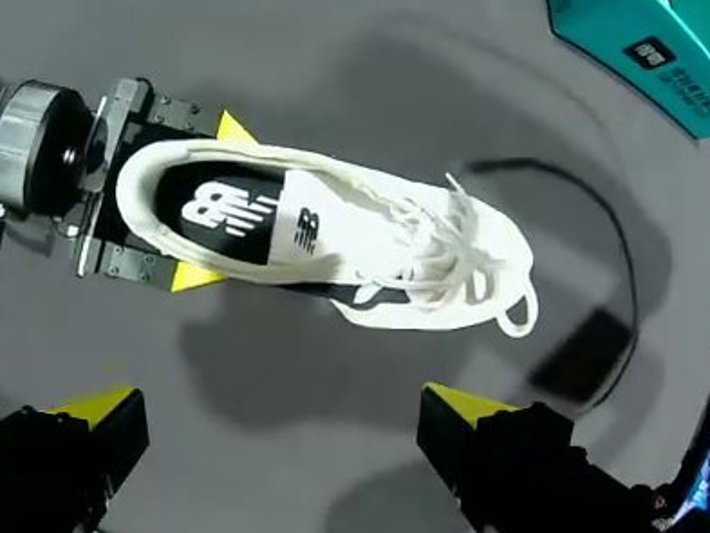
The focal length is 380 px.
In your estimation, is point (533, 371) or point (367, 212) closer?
point (367, 212)

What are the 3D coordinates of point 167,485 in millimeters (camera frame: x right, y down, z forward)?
(-160, 203, 276)

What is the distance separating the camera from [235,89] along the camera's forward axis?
26.6 centimetres

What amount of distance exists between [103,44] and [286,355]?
0.309m

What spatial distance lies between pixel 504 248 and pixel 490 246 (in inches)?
0.51

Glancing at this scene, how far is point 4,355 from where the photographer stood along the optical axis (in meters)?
0.231

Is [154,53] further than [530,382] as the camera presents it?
No

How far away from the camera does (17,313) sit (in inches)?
9.19

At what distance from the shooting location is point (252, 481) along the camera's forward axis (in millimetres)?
294

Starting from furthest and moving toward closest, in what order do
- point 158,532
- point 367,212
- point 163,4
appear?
1. point 158,532
2. point 163,4
3. point 367,212

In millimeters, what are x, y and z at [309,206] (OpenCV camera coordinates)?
(-23, -30, 191)

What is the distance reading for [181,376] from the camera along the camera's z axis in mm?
273

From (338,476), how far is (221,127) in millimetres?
303

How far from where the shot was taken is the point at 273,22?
0.876ft

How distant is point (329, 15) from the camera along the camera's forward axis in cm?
27.7

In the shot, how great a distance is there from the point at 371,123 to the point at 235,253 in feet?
0.495

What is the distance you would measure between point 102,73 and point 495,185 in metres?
0.354

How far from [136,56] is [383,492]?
45.2 centimetres

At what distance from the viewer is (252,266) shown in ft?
0.631

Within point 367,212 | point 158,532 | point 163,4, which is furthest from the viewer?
point 158,532

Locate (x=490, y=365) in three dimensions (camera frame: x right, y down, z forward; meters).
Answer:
(0.130, 0.092, 0.337)

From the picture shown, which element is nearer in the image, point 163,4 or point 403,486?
point 163,4

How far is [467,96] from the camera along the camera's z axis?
31.0 centimetres
